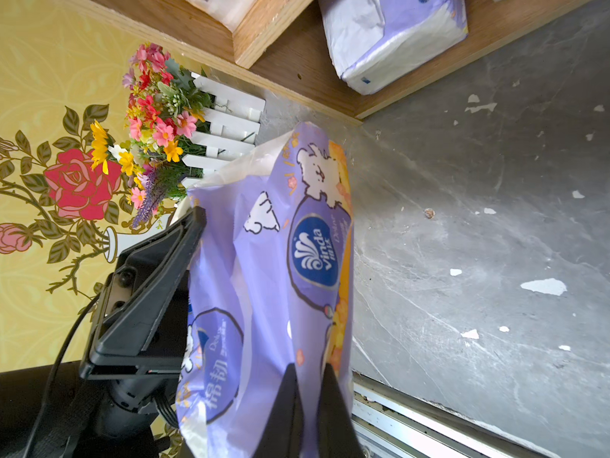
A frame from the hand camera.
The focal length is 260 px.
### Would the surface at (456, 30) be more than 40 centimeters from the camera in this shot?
no

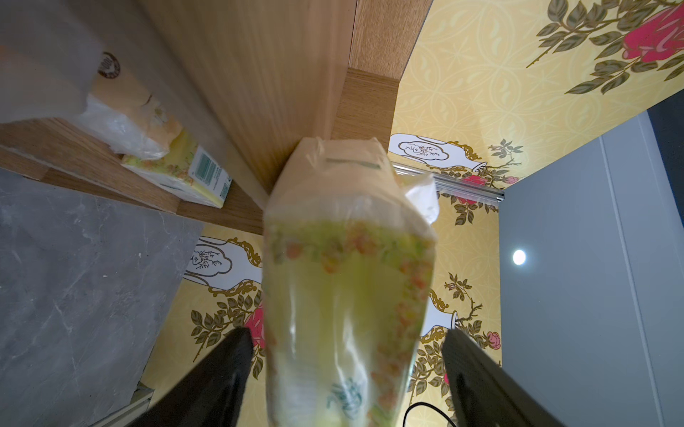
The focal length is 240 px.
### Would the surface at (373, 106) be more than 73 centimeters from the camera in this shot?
no

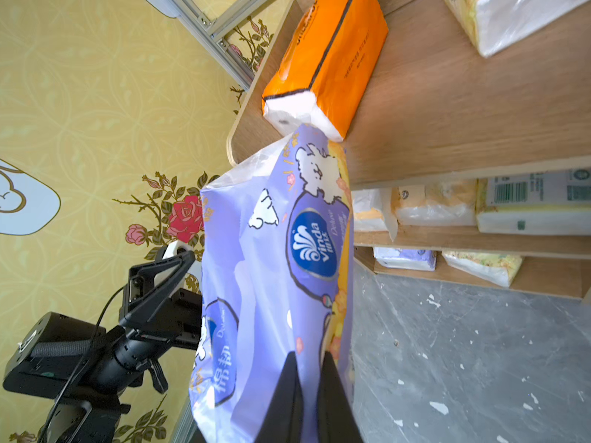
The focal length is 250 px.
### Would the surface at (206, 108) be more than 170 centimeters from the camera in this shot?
no

